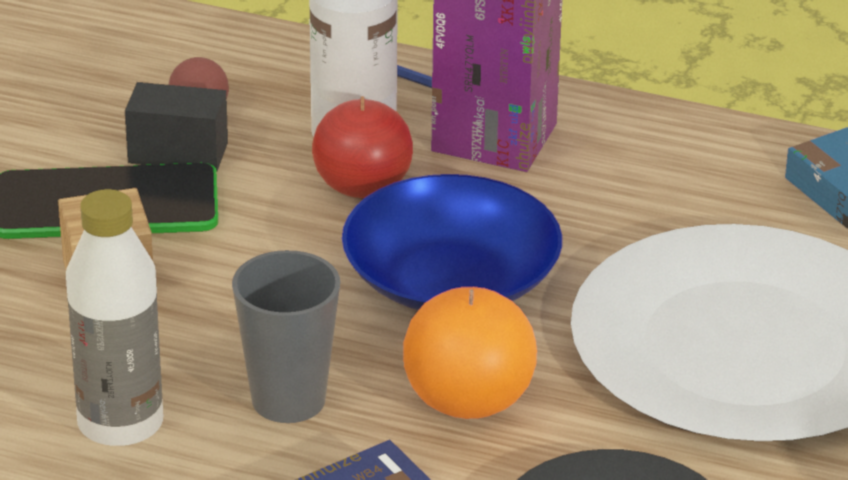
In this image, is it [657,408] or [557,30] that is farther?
[557,30]

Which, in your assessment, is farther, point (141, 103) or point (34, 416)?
point (141, 103)

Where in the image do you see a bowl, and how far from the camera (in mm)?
[451, 238], 1939 mm

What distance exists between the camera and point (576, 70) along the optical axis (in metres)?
3.356

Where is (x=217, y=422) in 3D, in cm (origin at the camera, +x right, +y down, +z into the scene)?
(-12.7, 11.2, 178.9)

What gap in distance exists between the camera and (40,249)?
1.931m

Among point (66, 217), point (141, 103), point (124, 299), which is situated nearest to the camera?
point (124, 299)

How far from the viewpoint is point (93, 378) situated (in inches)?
68.58

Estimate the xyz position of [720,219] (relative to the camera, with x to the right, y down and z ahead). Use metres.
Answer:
(0.201, -0.014, 1.967)

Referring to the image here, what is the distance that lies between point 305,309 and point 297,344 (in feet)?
0.177

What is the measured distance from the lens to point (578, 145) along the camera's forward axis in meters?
2.037

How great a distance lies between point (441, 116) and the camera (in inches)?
79.02

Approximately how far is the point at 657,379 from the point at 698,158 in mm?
258

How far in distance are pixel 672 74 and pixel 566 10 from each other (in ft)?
0.593

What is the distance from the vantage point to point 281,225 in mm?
1956

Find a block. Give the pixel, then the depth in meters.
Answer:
(176, 125), 1.987 meters

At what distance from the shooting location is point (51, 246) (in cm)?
193.4

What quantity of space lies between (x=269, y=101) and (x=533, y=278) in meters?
0.292

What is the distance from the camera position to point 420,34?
3.415 m
